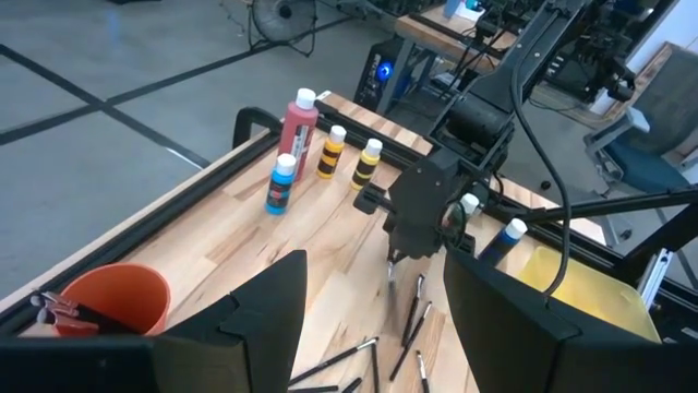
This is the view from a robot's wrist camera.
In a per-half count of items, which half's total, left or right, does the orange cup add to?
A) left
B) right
A)
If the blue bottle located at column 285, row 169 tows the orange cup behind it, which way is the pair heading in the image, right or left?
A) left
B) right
B)
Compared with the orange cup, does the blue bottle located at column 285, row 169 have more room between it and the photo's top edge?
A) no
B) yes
A)
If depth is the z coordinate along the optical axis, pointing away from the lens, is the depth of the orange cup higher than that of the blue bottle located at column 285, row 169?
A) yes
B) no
B)
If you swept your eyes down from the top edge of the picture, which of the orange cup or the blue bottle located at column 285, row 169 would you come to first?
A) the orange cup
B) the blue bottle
B)
